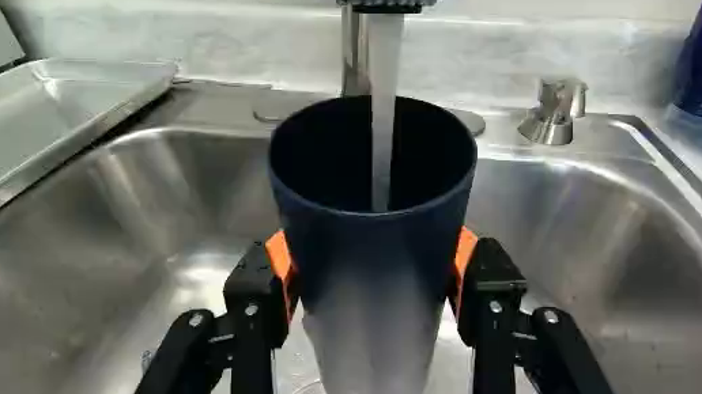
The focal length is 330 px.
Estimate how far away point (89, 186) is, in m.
0.31
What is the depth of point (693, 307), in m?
0.23
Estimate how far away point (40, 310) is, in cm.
27.8
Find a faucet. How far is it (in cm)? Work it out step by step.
Location: (546, 127)
Edges: (540, 143), (571, 78)
Apparent size = √((571 − 540)² + (143 − 78)²) = 72 px
True size ≈ 6.7 cm
Depth = focal length × true size / apparent size = 330 × 6.7 / 72 = 30.7 cm
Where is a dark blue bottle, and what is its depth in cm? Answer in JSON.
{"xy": [701, 42], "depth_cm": 29.8}
